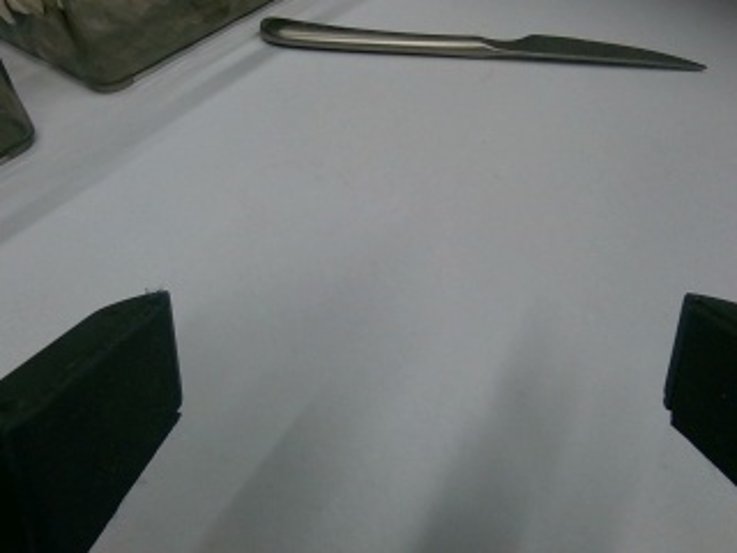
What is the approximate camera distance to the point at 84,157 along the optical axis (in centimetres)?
18.2

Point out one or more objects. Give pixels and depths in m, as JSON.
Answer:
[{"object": "steel table knife", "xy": [482, 42], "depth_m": 0.248}]

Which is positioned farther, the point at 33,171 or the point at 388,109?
the point at 388,109

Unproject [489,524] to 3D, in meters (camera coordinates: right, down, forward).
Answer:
(0.029, 0.060, 0.121)

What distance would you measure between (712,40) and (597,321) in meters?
0.245

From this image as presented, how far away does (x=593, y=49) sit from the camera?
26.4 cm

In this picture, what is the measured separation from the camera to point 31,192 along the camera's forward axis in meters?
0.169

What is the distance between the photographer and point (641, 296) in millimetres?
169

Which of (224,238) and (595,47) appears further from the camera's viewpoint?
(595,47)

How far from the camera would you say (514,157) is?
207 mm

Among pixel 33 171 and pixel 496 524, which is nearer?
pixel 496 524

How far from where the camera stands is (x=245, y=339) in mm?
144

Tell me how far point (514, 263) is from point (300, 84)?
0.125m

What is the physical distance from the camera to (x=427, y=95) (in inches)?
8.96

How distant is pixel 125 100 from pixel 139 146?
0.100 ft

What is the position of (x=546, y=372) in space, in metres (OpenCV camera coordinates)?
(0.053, 0.028, 0.147)

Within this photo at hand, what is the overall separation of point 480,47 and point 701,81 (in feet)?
0.406

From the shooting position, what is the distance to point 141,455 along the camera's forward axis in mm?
75
